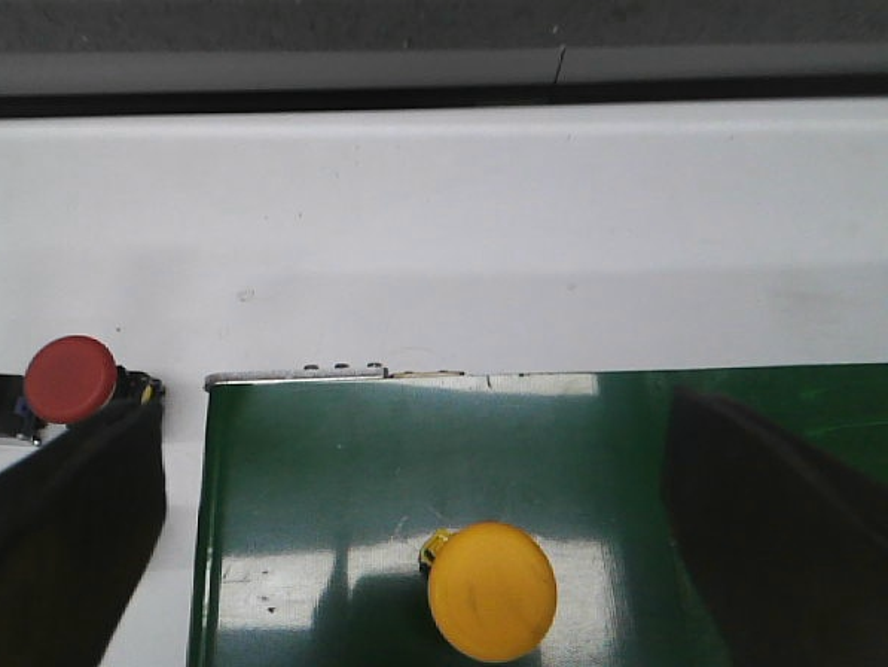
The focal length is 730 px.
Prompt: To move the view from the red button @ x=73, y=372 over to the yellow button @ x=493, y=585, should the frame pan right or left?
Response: Right

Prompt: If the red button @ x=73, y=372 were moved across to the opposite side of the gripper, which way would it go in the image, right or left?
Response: Right

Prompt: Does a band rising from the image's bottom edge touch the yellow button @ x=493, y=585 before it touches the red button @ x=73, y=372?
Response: Yes

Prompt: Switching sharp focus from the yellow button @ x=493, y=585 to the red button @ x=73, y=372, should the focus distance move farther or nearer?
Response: Farther

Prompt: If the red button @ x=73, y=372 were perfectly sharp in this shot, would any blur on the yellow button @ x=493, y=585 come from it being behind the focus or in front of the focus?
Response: In front of the focus

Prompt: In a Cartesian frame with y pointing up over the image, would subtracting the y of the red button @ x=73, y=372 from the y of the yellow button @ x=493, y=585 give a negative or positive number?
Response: Negative

